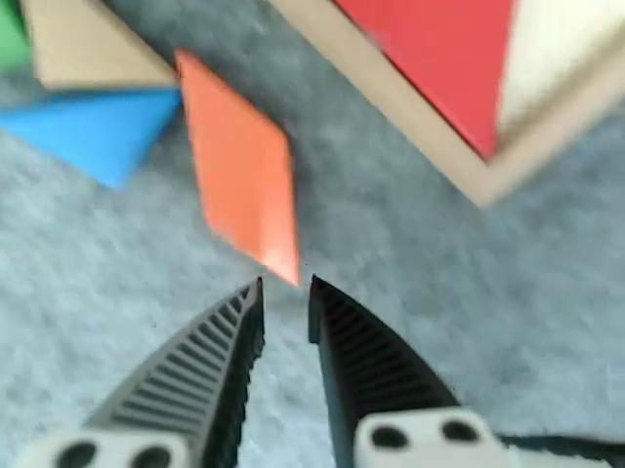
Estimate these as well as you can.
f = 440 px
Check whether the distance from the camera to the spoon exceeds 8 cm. I can't see the spoon here.
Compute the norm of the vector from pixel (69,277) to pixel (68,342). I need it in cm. 3.0 cm
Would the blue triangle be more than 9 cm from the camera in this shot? yes
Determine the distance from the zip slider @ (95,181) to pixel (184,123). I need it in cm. I can't see the zip slider here.
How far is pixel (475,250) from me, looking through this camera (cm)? It's roughly 14.5 cm from the lens.
